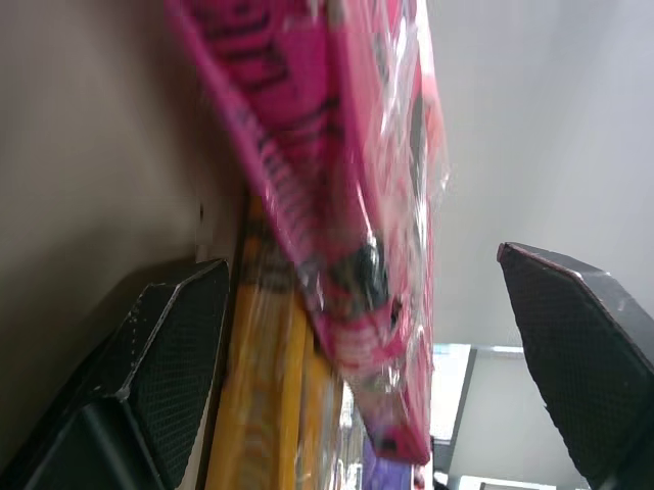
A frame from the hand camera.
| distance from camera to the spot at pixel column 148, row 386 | 6.4 cm |
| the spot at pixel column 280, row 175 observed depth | 7.2 cm |
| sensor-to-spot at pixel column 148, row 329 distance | 6.6 cm |
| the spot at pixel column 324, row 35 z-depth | 6.2 cm |
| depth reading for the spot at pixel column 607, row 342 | 6.4 cm |
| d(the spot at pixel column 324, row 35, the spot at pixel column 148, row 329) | 5.5 cm |
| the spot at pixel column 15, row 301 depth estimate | 6.3 cm |
